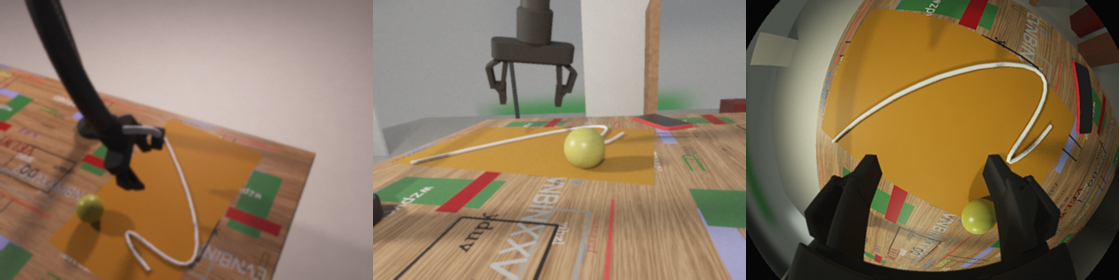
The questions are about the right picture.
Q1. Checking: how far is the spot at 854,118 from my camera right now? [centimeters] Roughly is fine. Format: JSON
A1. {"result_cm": 19}

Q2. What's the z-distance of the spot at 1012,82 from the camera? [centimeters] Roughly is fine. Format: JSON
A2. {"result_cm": 14}

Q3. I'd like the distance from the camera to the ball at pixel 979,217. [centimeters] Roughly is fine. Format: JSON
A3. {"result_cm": 14}

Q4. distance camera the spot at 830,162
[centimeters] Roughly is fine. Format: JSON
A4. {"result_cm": 22}

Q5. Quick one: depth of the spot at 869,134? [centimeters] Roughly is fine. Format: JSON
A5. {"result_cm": 19}

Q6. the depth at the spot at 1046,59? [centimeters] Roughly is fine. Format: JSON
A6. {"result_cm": 12}

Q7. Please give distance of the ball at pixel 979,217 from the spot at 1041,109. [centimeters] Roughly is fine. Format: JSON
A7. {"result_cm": 18}

